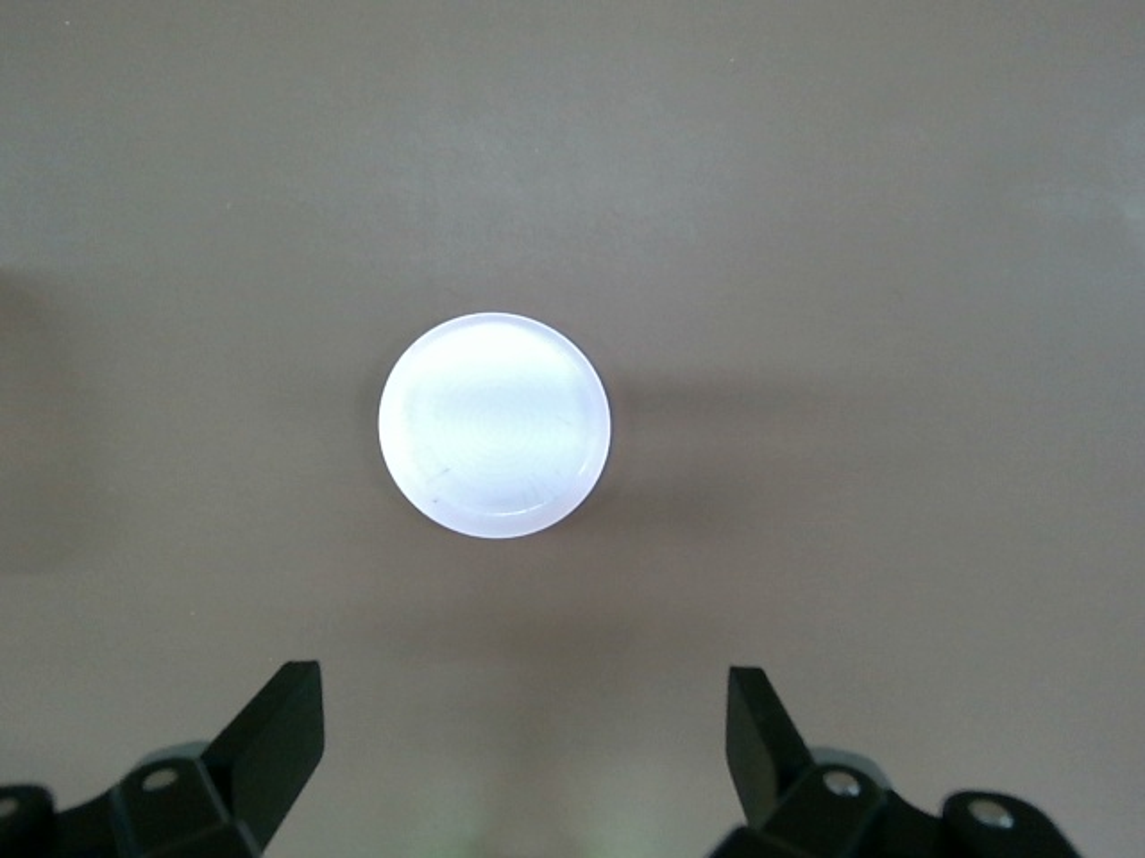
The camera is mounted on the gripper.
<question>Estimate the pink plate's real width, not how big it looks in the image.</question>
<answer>About 18.5 centimeters</answer>
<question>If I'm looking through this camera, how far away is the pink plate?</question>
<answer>About 56.6 centimeters</answer>
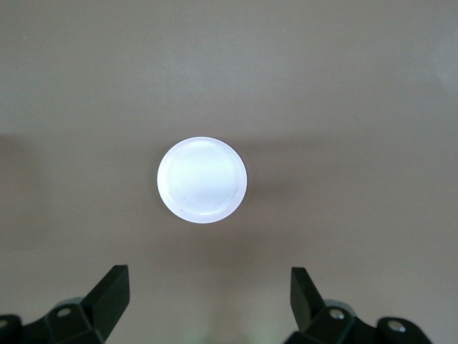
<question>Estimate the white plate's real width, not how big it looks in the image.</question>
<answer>About 18.6 centimeters</answer>
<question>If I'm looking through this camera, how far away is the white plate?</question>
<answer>About 58.5 centimeters</answer>
